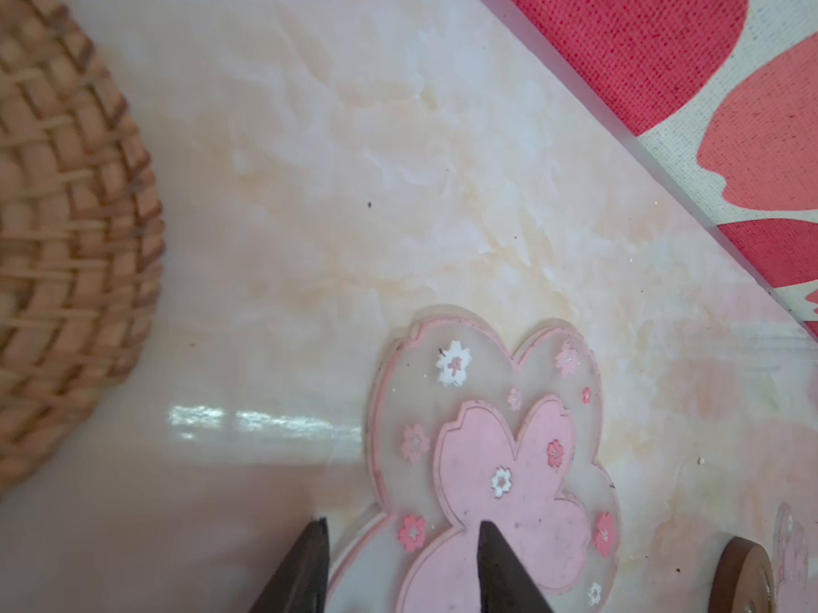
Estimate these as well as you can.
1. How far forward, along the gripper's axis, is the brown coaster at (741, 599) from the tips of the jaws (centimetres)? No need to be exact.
roughly 9 cm
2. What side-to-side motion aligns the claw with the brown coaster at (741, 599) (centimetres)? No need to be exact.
right 23 cm
